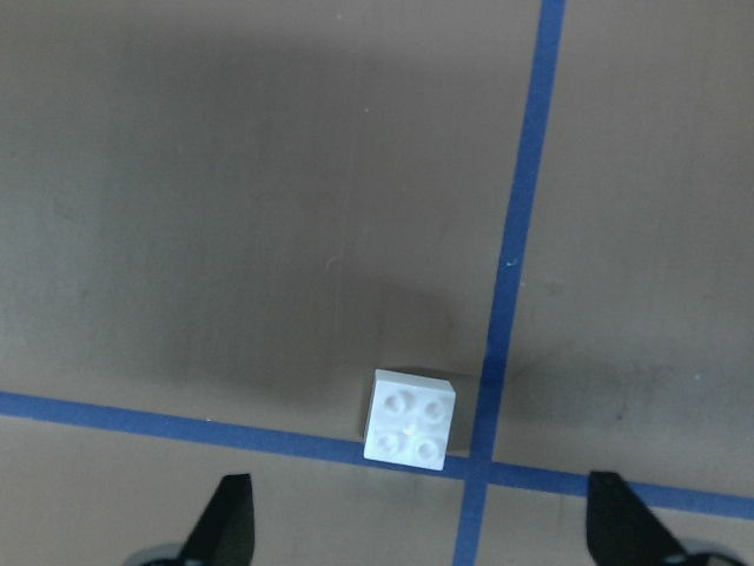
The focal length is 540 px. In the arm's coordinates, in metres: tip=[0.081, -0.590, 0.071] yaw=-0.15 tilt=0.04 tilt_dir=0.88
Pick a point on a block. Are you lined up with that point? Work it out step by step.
Block: at (409, 419)
Going straight down, the gripper lands at: (408, 420)
Gap right in the picture ≈ 0.000 m
Gap up in the picture ≈ 0.000 m
Picture right, in the arm's axes = (cos(yaw), sin(yaw)) = (cos(-0.15), sin(-0.15)) = (0.989, -0.149)
Picture up, in the arm's axes = (-sin(yaw), cos(yaw)) = (0.149, 0.989)
Move = gap right × picture right + gap up × picture up = 0.000 × (0.989, -0.149) + 0.000 × (0.149, 0.989) = (0.000, 0.000) m
Goal = tip + move = (0.081, -0.590) + (0.000, 0.000) = (0.081, -0.590) m
Distance to move = √(0.000² + 0.000²) = 0.000 m
Lined up (within 0.02 m)? 0.000 < 0.02, so yes
